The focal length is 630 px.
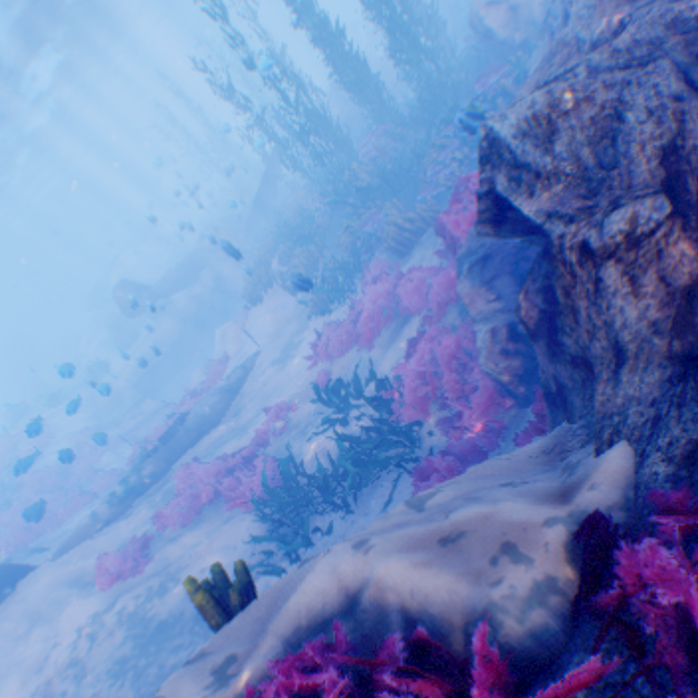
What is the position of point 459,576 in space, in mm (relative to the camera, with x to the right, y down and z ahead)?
(642, 1345, 3595)

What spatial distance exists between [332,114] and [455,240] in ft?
70.7

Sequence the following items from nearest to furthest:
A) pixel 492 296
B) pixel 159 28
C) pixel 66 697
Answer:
pixel 492 296, pixel 66 697, pixel 159 28

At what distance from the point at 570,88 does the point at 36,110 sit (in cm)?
4305

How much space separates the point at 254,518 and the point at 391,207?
907 cm

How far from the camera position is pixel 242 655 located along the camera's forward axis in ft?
12.9

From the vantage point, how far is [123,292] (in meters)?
30.2

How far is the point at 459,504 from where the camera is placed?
4.35 metres

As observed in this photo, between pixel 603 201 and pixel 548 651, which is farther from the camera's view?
pixel 603 201

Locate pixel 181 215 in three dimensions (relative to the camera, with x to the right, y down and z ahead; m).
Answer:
(-15.39, -11.68, 59.52)

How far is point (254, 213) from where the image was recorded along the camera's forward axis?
31.4 m

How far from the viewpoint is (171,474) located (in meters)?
16.7

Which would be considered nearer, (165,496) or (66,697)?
(66,697)

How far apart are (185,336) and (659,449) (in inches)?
1194

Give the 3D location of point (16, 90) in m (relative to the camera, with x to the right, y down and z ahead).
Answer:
(-16.88, -12.76, 33.66)

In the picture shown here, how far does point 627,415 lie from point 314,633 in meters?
2.51

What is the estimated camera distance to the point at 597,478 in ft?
13.0

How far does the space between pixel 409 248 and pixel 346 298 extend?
2.39 metres

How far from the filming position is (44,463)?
27.2m

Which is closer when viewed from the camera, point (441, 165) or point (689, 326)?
point (689, 326)

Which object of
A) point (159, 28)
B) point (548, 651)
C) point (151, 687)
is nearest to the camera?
point (548, 651)

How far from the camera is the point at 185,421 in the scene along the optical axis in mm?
17748

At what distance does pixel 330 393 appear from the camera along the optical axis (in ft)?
40.8
